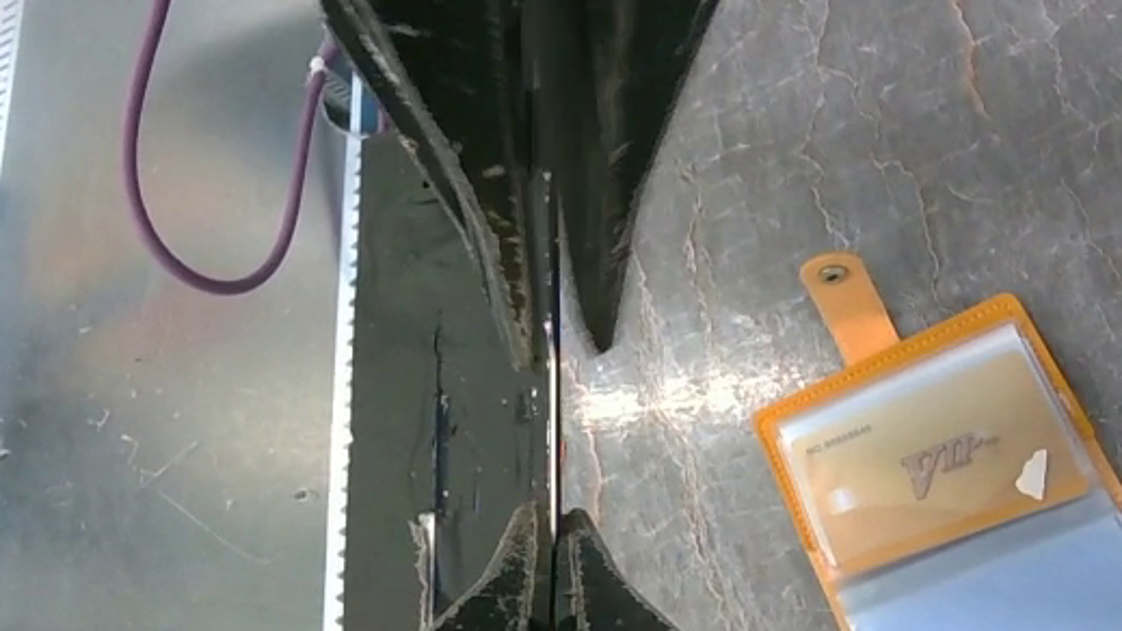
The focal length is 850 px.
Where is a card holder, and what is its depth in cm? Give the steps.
Position in the image: (973, 536)
Endpoints: (837, 614), (1106, 461)
Apparent size = √((1106 - 837)² + (614 - 461)²) = 309 px
Actual size ≈ 10.3 cm
Depth = focal length × actual size / apparent size = 850 × 10.3 / 309 = 28.3 cm
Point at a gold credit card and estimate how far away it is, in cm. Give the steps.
Position in the image: (954, 446)
Endpoints: (805, 506), (1056, 406)
Apparent size = √((1056 - 805)² + (506 - 406)²) = 270 px
Actual size ≈ 9.1 cm
Depth = focal length × actual size / apparent size = 850 × 9.1 / 270 = 28.6 cm
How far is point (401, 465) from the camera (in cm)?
41.4
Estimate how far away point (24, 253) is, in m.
0.599
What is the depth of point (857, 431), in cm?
31.3
